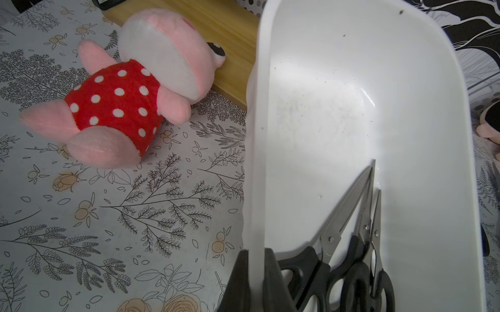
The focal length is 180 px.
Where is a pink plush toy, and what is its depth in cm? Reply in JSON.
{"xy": [106, 118], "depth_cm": 15.1}
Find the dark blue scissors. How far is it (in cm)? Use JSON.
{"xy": [313, 281], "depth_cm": 12.7}
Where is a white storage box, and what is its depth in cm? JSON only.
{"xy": [356, 91], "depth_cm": 16.8}
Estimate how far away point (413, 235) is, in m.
0.145
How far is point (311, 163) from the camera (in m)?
0.149
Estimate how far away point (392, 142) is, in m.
0.163
